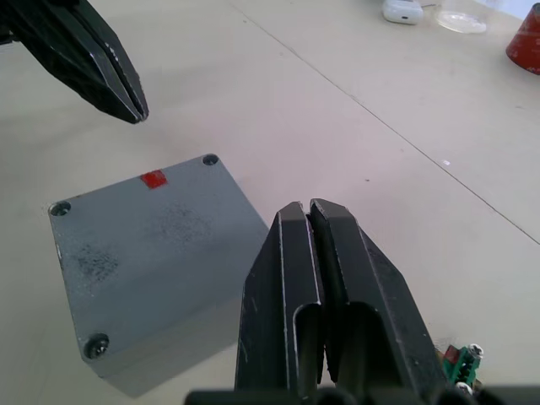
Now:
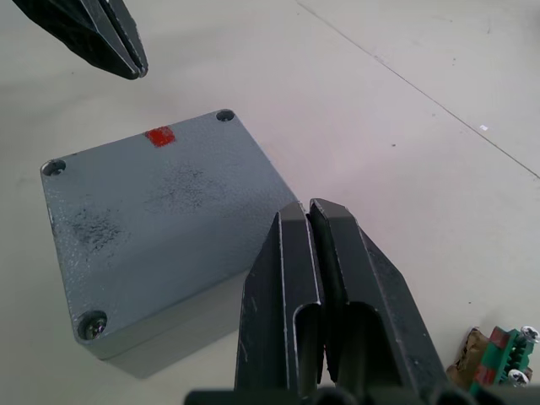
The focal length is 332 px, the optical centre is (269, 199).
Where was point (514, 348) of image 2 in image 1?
[464, 364]
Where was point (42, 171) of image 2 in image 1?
[50, 211]
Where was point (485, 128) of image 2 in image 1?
[448, 163]
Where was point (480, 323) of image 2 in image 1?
[438, 342]
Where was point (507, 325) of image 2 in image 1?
[459, 343]
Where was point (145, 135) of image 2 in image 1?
[140, 178]
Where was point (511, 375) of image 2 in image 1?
[458, 386]
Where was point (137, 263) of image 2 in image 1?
[134, 292]
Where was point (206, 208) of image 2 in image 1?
[194, 243]
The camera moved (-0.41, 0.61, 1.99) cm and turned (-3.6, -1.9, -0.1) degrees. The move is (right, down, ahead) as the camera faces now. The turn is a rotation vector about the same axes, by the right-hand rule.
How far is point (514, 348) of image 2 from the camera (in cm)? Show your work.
Match in image 1: (464, 364)
Lens distortion: small
Corrected for the turn = (464, 364) rotated by (3.6, 1.9, 0.1) degrees = (473, 342)
Parallax in x = 473 - 514 = -41 px
Pixels from centre = 473 - 269 = 204 px
Depth = (focal length * move right - pixels from centre * move ahead) / parallax = (332 * (-0.41) - 204 * 1.99) / (-41) = (-136.12 - 405.96) / (-41) = -542.08 / (-41) = 13.2 cm
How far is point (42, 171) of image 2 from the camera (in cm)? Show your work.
Match in image 1: (50, 211)
Lens distortion: small
Corrected for the turn = (50, 211) rotated by (3.6, 1.9, 0.1) degrees = (66, 190)
Parallax in x = 66 - 42 = 24 px
Pixels from centre = 66 - 269 = -203 px
Depth = (focal length * move right - pixels from centre * move ahead) / parallax = (332 * (-0.41) - (-203) * 1.99) / 24 = (-136.12 - (-403.97)) / 24 = 267.85 / 24 = 11.2 cm
